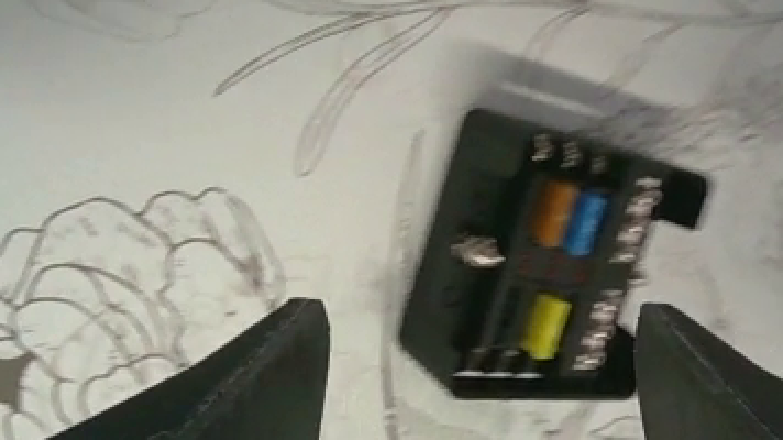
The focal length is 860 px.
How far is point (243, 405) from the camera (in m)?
0.099
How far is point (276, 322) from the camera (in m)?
0.131
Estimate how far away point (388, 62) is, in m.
0.250
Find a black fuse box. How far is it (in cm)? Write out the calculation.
Location: (548, 212)
Edge pixels: (512, 397), (590, 140)
Apparent size = sqrt((590 - 512)**2 + (397 - 140)**2) = 269 px
Real size ~ 8.7 cm
Distance from the camera = focal length * real size / apparent size = 860 * 8.7 / 269 = 27.8 cm
